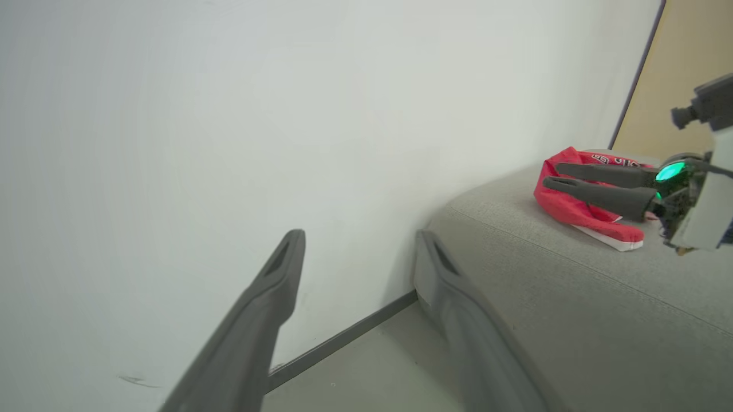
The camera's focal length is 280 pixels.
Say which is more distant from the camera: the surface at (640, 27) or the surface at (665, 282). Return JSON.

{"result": "surface at (640, 27)"}

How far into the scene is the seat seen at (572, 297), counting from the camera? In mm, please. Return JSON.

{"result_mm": 383}

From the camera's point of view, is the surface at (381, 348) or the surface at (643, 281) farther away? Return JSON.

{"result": "surface at (381, 348)"}

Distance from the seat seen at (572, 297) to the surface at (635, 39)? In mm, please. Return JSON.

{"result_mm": 1472}

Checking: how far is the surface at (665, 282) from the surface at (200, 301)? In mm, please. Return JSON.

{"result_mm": 604}

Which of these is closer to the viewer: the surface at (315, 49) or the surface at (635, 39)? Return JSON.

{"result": "surface at (315, 49)"}

